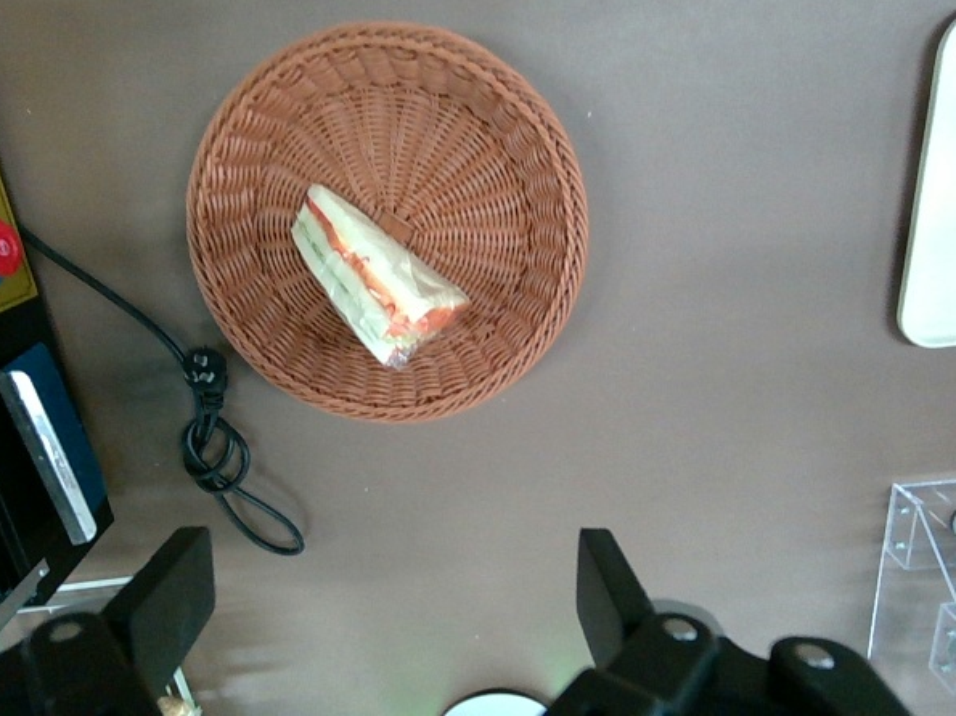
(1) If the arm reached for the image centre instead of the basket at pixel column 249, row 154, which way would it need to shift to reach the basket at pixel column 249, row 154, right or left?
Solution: Left
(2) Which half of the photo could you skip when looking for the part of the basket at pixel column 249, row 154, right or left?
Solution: Right
